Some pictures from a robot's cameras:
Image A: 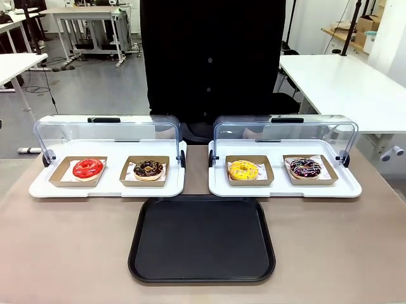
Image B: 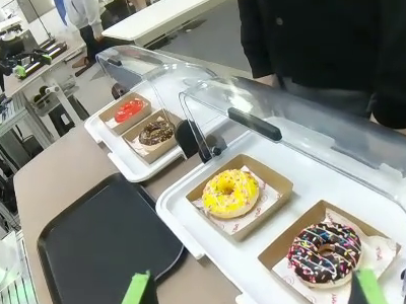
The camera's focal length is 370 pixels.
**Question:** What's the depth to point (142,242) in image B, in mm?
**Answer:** About 647 mm.

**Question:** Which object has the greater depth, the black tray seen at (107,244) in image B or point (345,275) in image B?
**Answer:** The black tray seen at (107,244) in image B.

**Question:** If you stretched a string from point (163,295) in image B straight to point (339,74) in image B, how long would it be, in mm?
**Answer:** About 446 mm.

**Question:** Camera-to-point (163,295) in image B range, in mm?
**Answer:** About 527 mm.

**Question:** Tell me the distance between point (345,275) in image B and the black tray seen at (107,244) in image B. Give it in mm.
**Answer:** About 466 mm.

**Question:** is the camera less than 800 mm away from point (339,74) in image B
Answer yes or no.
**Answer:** Yes.

